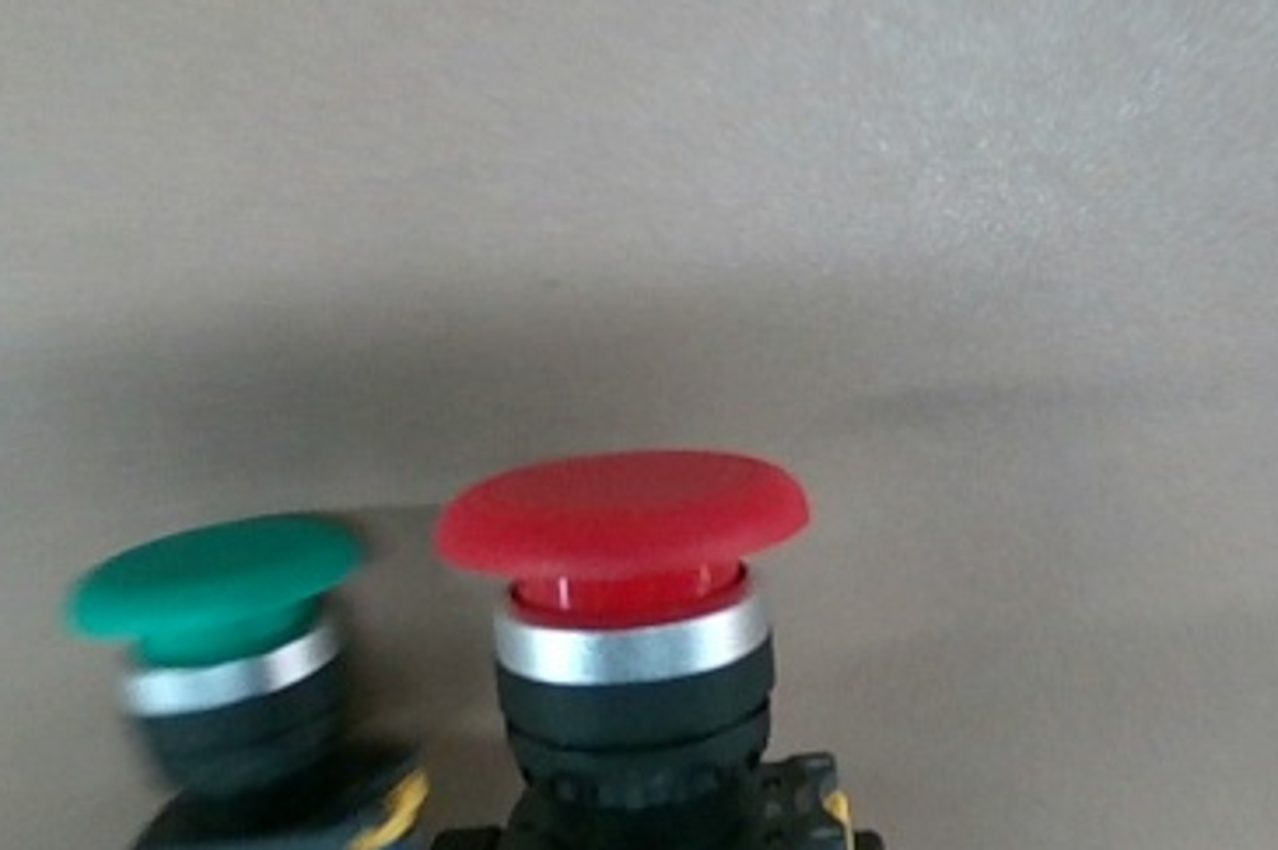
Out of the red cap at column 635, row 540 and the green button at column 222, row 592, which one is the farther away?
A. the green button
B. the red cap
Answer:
A.
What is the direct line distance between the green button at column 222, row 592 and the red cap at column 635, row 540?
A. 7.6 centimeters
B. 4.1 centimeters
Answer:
A.
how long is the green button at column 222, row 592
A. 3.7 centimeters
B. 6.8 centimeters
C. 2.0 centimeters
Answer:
A.
